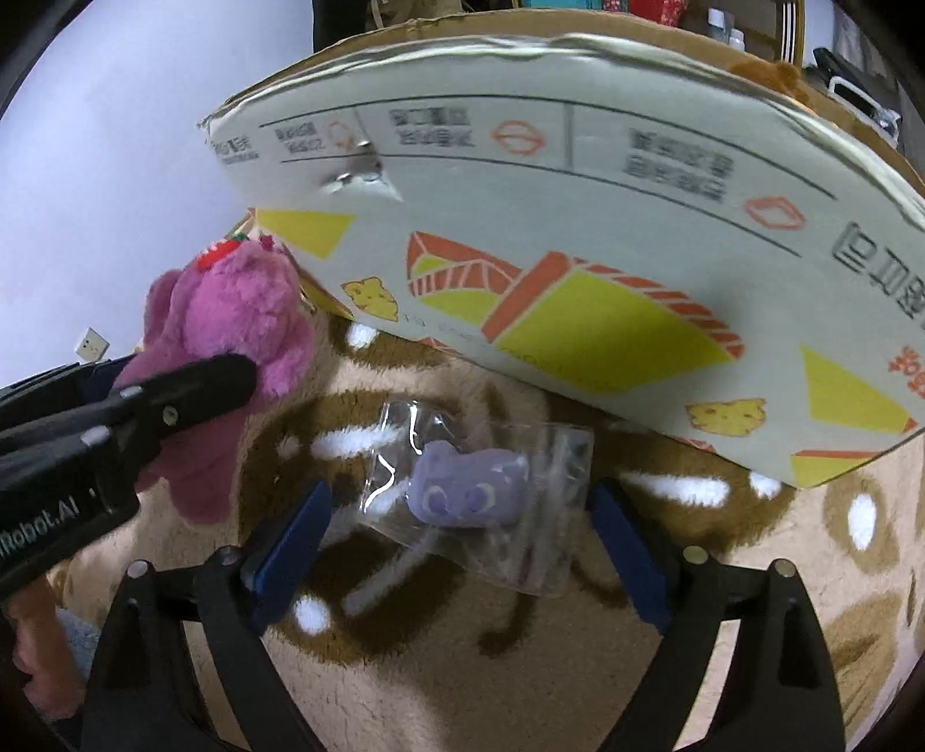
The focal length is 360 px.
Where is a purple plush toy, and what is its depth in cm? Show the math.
Location: (477, 489)
Opposite edges: (461, 527), (471, 453)
Size in the image = sqrt((471 - 461)^2 + (527 - 453)^2) = 75 px
Actual size: about 2.3 cm
Distance from the camera = focal length * actual size / size in the image = 360 * 2.3 / 75 = 11.0 cm
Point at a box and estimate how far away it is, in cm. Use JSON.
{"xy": [605, 217], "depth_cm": 4.6}
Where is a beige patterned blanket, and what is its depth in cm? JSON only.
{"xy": [396, 651], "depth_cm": 9.3}
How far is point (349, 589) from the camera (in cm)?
10.5
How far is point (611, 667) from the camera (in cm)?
7.9
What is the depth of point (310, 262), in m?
0.105
